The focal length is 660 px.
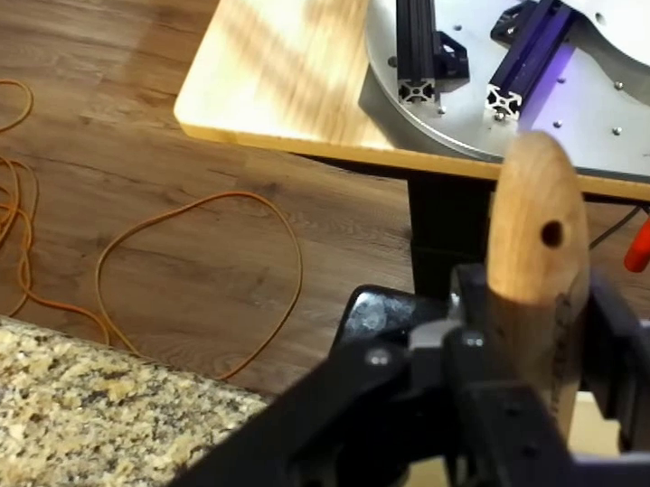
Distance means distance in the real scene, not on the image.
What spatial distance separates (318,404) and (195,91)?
42.7 centimetres

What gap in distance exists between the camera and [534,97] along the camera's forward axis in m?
0.445

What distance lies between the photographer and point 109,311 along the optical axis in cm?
142.2

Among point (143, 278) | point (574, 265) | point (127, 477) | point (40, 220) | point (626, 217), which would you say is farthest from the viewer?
point (40, 220)

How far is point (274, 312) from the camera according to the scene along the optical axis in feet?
4.484

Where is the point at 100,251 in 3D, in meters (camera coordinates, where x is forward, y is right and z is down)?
(1.490, -0.470, 0.018)

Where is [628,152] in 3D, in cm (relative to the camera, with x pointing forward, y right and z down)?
(41.4, 19.9, -6.0)

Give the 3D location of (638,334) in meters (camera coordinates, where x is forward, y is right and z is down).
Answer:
(0.127, 0.064, 0.019)

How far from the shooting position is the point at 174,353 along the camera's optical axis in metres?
1.358

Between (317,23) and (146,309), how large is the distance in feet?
3.309

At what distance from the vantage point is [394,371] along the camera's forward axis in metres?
0.118

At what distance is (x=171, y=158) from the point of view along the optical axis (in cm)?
158.1

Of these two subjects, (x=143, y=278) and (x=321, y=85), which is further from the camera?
(x=143, y=278)

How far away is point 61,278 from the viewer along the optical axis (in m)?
1.473

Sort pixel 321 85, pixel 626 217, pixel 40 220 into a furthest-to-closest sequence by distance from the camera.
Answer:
pixel 40 220, pixel 626 217, pixel 321 85

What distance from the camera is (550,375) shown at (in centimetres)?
15.5

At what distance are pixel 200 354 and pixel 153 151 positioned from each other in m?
0.521

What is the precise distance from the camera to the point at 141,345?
137.6 cm

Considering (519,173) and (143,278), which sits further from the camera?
(143,278)

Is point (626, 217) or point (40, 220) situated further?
point (40, 220)

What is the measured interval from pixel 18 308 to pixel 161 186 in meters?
0.379

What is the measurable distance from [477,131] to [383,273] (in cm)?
94.1

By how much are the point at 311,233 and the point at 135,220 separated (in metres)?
0.391
